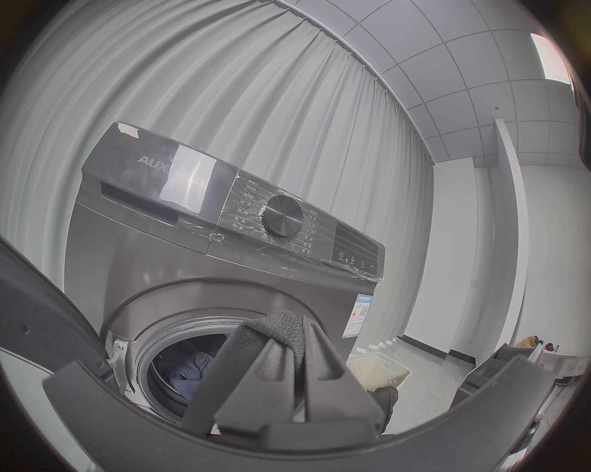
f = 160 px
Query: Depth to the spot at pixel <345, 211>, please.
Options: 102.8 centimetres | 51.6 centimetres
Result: 102.8 centimetres
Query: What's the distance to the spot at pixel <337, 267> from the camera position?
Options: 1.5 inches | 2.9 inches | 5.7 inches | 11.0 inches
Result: 11.0 inches
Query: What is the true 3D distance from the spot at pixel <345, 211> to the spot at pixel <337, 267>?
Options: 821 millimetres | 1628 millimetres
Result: 821 millimetres
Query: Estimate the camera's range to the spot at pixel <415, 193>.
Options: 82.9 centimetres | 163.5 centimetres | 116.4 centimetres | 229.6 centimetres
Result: 163.5 centimetres
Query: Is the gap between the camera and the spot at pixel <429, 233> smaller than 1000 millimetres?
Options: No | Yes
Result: No
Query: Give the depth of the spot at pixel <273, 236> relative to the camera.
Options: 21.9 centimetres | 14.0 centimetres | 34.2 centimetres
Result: 21.9 centimetres
